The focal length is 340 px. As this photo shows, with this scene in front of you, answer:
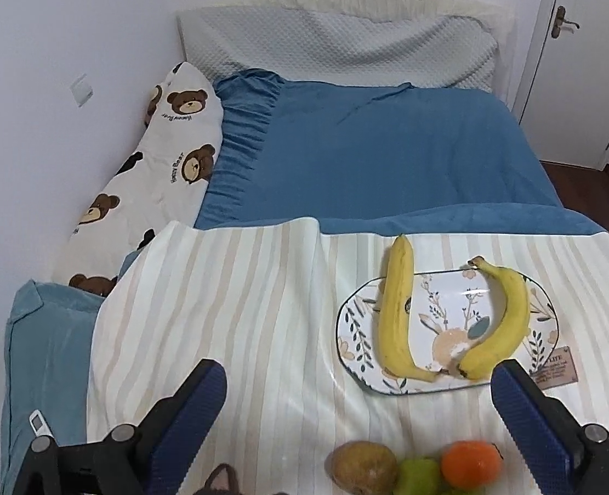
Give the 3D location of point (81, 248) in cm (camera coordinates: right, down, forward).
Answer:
(-57.7, -0.5, 73.0)

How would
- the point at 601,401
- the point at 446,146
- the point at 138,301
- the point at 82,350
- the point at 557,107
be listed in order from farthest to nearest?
the point at 557,107, the point at 446,146, the point at 82,350, the point at 138,301, the point at 601,401

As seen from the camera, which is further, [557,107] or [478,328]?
[557,107]

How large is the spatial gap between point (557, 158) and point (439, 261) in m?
1.819

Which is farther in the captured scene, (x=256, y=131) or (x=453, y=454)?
(x=256, y=131)

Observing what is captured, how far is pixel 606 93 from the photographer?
1113 mm

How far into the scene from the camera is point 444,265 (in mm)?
408

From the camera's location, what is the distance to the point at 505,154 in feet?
3.174

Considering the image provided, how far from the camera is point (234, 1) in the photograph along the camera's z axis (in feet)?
3.742

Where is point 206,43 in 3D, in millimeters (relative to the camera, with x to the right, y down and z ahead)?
(-457, -884, 1235)

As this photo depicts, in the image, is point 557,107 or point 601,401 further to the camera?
point 557,107

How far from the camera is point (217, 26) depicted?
1191 mm

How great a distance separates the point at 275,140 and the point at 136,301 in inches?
32.53

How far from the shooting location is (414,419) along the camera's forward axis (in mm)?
303

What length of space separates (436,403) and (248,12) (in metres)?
1.474

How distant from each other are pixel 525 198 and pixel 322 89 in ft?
2.945

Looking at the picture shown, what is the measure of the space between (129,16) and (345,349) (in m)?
1.246

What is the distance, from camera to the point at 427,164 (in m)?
0.980

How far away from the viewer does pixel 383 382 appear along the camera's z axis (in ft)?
1.051

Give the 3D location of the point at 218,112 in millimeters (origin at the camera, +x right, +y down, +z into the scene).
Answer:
(-324, -489, 1142)

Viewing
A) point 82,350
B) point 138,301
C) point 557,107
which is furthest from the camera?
point 557,107

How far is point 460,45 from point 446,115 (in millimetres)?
378

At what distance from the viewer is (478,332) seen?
13.67 inches
